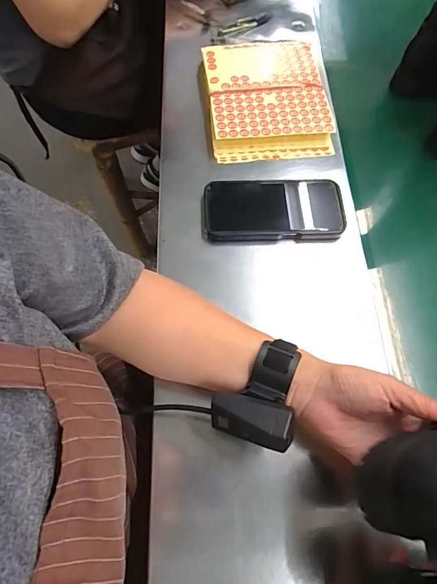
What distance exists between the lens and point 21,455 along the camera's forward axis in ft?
0.709

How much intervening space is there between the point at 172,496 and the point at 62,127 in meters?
0.776

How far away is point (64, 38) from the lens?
60.8cm

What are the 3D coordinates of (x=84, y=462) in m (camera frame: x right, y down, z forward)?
(-0.079, 0.100, 0.231)

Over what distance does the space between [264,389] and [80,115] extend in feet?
2.296

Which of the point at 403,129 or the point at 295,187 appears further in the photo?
the point at 403,129

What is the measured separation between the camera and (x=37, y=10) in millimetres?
567

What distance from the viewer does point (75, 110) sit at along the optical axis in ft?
2.540

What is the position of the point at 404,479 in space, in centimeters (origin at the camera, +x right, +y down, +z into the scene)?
(12.0, 12.1, 25.4)

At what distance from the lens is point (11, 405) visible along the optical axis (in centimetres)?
21.5

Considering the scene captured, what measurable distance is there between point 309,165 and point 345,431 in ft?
1.138

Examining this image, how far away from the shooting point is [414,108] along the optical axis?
2.036 ft

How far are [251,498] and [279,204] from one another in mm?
551

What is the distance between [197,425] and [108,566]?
186 mm

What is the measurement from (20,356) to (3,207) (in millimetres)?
91

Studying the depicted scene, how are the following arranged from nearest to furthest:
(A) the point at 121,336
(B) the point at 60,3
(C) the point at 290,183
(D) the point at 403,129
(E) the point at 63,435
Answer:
(E) the point at 63,435 → (A) the point at 121,336 → (C) the point at 290,183 → (B) the point at 60,3 → (D) the point at 403,129

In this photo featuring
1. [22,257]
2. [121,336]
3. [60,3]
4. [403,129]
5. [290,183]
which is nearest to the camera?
[22,257]

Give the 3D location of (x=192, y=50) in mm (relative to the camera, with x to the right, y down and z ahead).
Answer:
(-45, -412, 675)

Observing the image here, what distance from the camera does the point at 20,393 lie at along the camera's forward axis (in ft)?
0.736

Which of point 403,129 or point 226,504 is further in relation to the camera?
point 226,504

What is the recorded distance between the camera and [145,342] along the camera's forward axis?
360 mm

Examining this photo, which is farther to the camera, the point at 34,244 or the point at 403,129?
the point at 403,129

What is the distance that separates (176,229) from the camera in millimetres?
479
